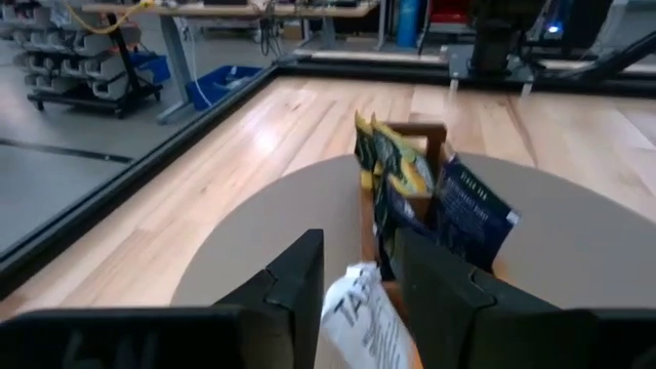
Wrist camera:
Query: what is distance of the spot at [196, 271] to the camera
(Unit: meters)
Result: 0.24 m
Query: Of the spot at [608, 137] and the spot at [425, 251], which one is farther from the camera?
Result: The spot at [608, 137]
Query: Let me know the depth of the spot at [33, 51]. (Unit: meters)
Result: 2.43 m
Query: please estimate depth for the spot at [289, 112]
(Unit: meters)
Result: 0.48 m
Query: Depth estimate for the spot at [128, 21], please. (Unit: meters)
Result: 2.48 m
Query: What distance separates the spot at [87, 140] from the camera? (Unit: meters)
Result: 2.26 m
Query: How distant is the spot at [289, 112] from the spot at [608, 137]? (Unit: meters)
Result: 0.40 m
